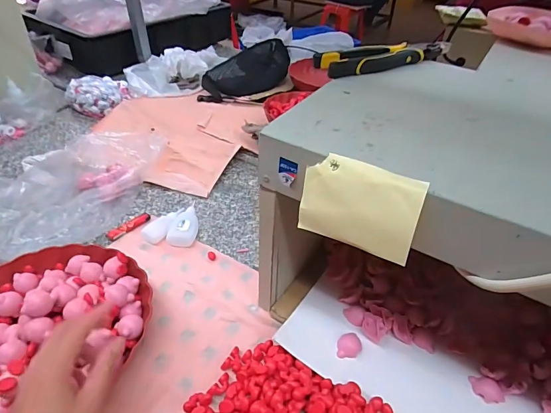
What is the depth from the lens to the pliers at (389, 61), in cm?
47.8
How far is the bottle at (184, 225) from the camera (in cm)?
63.3
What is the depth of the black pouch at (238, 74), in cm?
111.3
